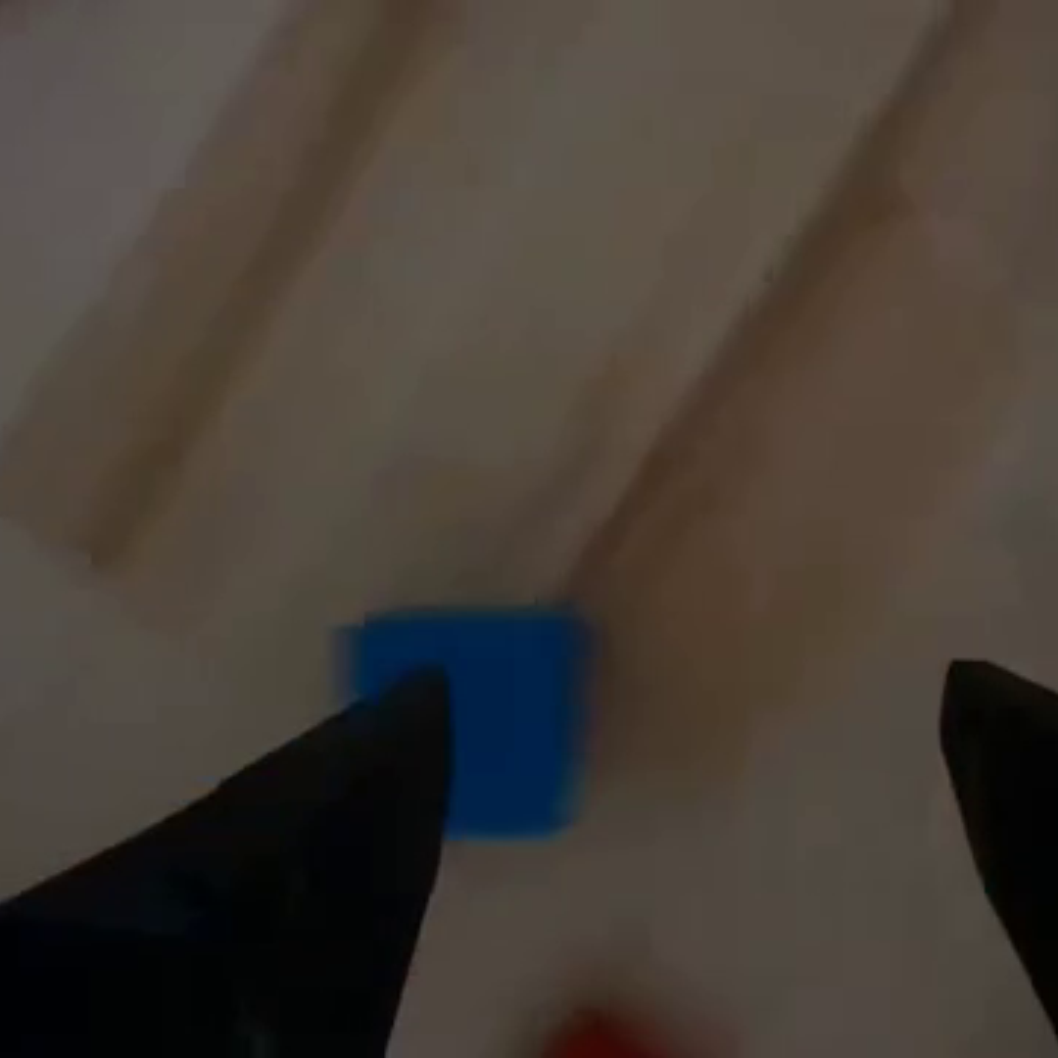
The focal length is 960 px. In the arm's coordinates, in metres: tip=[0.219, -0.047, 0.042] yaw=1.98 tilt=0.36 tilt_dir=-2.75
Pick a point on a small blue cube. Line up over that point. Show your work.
Small blue cube: pixel (506, 650)
Where the gripper would land: (673, 655)
Error right in the picture ≈ -0.025 m
Error up in the picture ≈ 0.003 m
Picture right, in the arm's axes = (cos(yaw), sin(yaw)) = (cos(1.98), sin(1.98)) = (-0.398, 0.917)
Picture up, in the arm's axes = (-sin(yaw), cos(yaw)) = (-0.917, -0.398)
Move = error right * picture right + error up * picture up = -0.025 * (-0.398, 0.917) + 0.003 * (-0.917, -0.398) = (0.007, -0.024) m
Goal = tip + move = (0.219, -0.047) + (0.007, -0.024) = (0.226, -0.071) m
Distance to move = sqrt(0.007^2 + (-0.024)^2) = 0.025 m
Lined up before the move (within 0.02 m)? 0.025 >= 0.02, so no
